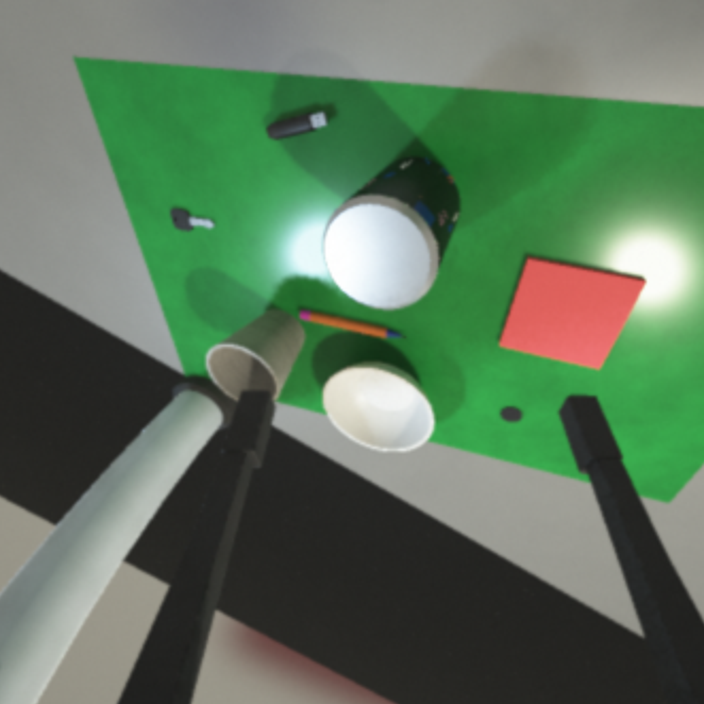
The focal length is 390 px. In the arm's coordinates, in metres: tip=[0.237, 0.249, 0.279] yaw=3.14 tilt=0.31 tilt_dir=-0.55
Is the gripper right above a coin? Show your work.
Coin: pixel (511, 413)
Where the gripper would land: (476, 207)
Gap right in the image: about 0.067 m
Gap up in the image: about -0.213 m
Image right, in the arm's axes = (cos(yaw), sin(yaw)) = (cos(3.14), sin(3.14)) = (-1.000, 0.002)
Image up, in the arm's axes = (-sin(yaw), cos(yaw)) = (-0.002, -1.000)
Move = gap right * image right + gap up * image up = 0.067 * (-1.000, 0.002) + (-0.213) * (-0.002, -1.000) = (-0.067, 0.213) m
New position = tip + move = (0.237, 0.249) + (-0.067, 0.213) = (0.170, 0.462) m
Length of the move = sqrt((-0.067)^2 + 0.213^2) = 0.223 m
Lined up (within 0.02 m)? 0.223 >= 0.02, so no
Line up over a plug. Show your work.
Plug: pixel (296, 126)
Where the gripper would land: (476, 207)
Gap right in the image: about -0.142 m
Gap up in the image: about 0.053 m
Image right, in the arm's axes = (cos(yaw), sin(yaw)) = (cos(3.14), sin(3.14)) = (-1.000, 0.002)
Image up, in the arm's axes = (-sin(yaw), cos(yaw)) = (-0.002, -1.000)
Move = gap right * image right + gap up * image up = -0.142 * (-1.000, 0.002) + 0.053 * (-0.002, -1.000) = (0.142, -0.053) m
New position = tip + move = (0.237, 0.249) + (0.142, -0.053) = (0.379, 0.196) m
Length of the move = sqrt(0.142^2 + (-0.053)^2) = 0.152 m
Lined up before moving (within 0.02 m)? 0.152 >= 0.02, so no
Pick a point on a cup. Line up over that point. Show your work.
Cup: pixel (264, 341)
Where the gripper would land: (476, 207)
Gap right in the image: about -0.178 m
Gap up in the image: about -0.126 m
Image right, in the arm's axes = (cos(yaw), sin(yaw)) = (cos(3.14), sin(3.14)) = (-1.000, 0.002)
Image up, in the arm's axes = (-sin(yaw), cos(yaw)) = (-0.002, -1.000)
Move = gap right * image right + gap up * image up = -0.178 * (-1.000, 0.002) + (-0.126) * (-0.002, -1.000) = (0.178, 0.126) m
New position = tip + move = (0.237, 0.249) + (0.178, 0.126) = (0.415, 0.375) m
Length of the move = sqrt(0.178^2 + 0.126^2) = 0.218 m
Lined up before moving (within 0.02 m)? 0.218 >= 0.02, so no
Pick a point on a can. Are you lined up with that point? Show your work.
Can: pixel (392, 235)
Where the gripper would land: (476, 207)
Gap right in the image: about -0.039 m
Gap up in the image: about 0.015 m, after correcting for the viewing angle (in raw pixels, the point is below the landing spot)
Image right, in the arm's axes = (cos(yaw), sin(yaw)) = (cos(3.14), sin(3.14)) = (-1.000, 0.002)
Image up, in the arm's axes = (-sin(yaw), cos(yaw)) = (-0.002, -1.000)
Move = gap right * image right + gap up * image up = -0.039 * (-1.000, 0.002) + 0.015 * (-0.002, -1.000) = (0.039, -0.015) m
New position = tip + move = (0.237, 0.249) + (0.039, -0.015) = (0.276, 0.234) m
Length of the move = sqrt(0.039^2 + (-0.015)^2) = 0.042 m
Lined up (within 0.02 m)? 0.042 >= 0.02, so no
